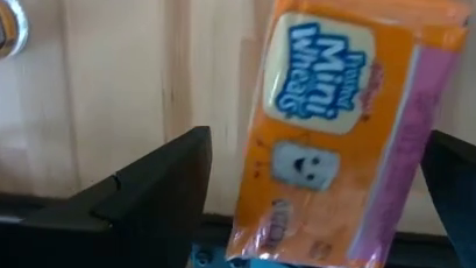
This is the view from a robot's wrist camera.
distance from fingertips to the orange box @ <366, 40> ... 44 millimetres
